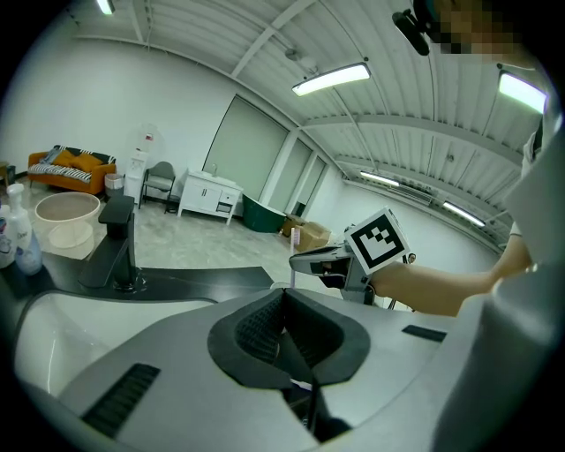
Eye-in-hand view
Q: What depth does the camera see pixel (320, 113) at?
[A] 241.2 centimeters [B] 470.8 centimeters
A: [A] 241.2 centimeters
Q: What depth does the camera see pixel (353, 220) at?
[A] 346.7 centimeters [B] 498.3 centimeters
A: [B] 498.3 centimeters
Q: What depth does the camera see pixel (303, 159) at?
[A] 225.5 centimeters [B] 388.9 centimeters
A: [B] 388.9 centimeters
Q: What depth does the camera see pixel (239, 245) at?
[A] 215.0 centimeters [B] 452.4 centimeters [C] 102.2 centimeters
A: [A] 215.0 centimeters
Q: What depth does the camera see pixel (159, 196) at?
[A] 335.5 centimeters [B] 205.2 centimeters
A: [B] 205.2 centimeters
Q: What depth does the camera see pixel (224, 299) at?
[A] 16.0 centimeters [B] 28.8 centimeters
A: [B] 28.8 centimeters
